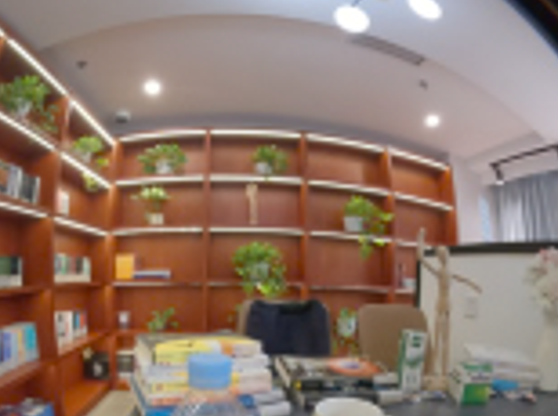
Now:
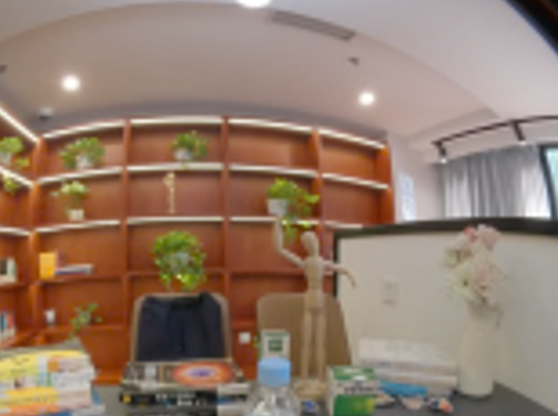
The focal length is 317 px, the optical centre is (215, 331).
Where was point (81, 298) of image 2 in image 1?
[158, 302]
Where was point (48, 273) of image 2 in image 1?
[126, 275]
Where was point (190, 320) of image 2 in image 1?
[298, 324]
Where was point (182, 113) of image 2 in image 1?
[261, 127]
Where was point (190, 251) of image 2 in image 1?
[271, 262]
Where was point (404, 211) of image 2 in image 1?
[465, 232]
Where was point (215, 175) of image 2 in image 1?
[294, 189]
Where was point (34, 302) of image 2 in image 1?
[108, 303]
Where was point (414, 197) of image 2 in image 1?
[475, 217]
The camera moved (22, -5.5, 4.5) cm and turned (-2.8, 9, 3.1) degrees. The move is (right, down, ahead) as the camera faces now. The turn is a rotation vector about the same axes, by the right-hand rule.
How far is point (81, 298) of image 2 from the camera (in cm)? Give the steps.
In image 1: (158, 302)
Lens distortion: too large to triangulate
Depth by eye ≈ 259.6 cm
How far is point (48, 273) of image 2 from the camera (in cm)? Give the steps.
In image 1: (126, 275)
Lens distortion: too large to triangulate
Depth by eye ≈ 239.3 cm
